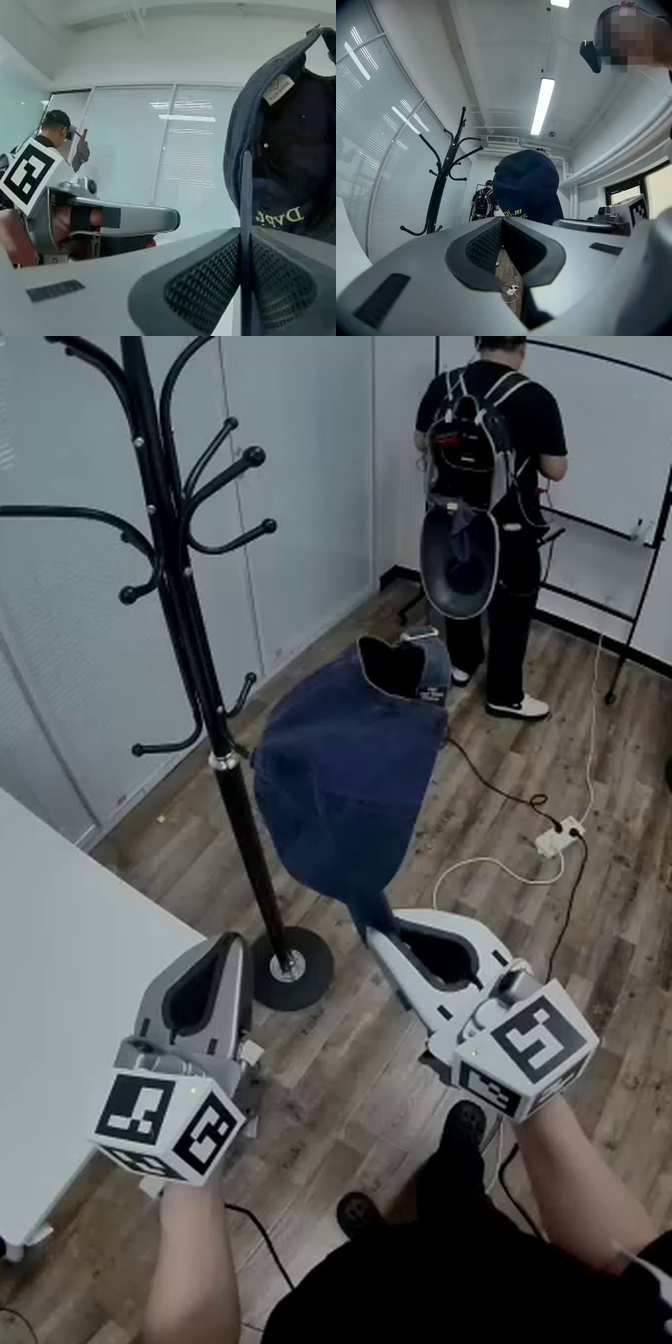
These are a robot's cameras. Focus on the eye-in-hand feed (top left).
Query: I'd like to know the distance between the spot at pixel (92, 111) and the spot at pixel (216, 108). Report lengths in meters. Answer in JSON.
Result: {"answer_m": 1.46}
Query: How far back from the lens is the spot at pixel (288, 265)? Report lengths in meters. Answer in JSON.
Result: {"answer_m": 0.06}
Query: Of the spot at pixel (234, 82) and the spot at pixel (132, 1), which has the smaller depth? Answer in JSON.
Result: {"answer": "spot at pixel (234, 82)"}
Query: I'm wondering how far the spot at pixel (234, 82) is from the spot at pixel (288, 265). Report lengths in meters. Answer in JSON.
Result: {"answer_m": 1.83}
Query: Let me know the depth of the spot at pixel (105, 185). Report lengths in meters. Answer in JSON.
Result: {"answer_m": 1.89}
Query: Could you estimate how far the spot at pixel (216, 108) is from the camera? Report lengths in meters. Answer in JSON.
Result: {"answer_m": 1.60}
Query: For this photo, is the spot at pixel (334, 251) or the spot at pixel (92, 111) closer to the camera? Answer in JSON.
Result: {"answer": "spot at pixel (334, 251)"}
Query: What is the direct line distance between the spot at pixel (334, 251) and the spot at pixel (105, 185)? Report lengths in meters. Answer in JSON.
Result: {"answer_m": 1.96}
